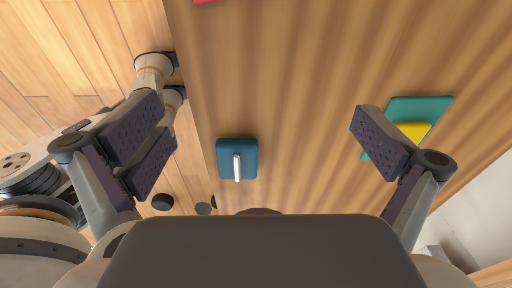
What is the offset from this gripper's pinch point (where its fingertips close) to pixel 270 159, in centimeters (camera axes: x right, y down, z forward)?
(2.5, 4.5, 24.1)

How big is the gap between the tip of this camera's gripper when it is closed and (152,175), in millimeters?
72

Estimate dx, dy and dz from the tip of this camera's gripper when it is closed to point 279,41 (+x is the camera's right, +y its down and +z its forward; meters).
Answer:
(0.025, -0.102, 0.102)

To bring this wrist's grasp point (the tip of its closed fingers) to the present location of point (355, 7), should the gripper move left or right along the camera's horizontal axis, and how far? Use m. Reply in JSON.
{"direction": "right", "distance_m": 0.103}

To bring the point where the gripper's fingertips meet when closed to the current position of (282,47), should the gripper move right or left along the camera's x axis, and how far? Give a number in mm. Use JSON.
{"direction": "right", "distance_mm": 29}

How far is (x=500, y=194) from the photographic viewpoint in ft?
3.790

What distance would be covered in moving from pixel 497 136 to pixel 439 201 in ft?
0.702

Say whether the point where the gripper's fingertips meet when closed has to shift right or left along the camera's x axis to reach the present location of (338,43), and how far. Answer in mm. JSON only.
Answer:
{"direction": "right", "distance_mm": 95}

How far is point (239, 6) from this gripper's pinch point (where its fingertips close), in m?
0.149

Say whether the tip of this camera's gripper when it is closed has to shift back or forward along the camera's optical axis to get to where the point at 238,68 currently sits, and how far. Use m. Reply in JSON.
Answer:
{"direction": "forward", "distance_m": 0.122}

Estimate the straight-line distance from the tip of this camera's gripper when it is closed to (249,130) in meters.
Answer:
0.192

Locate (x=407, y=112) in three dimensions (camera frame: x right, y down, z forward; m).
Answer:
(0.221, -0.046, 0.295)

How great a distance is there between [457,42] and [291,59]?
0.643 feet

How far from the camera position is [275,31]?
0.742 feet

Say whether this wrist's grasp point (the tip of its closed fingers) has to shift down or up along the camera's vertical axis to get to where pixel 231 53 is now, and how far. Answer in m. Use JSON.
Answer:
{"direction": "up", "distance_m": 0.092}

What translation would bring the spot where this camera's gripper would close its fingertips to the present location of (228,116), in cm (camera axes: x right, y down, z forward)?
(-4.3, -2.5, 17.2)

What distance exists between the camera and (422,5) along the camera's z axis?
213 millimetres

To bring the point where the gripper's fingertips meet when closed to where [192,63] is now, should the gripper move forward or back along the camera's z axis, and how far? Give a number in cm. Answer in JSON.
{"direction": "forward", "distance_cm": 11.7}

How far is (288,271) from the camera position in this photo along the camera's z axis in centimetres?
1.9

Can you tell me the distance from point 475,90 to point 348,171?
216 millimetres
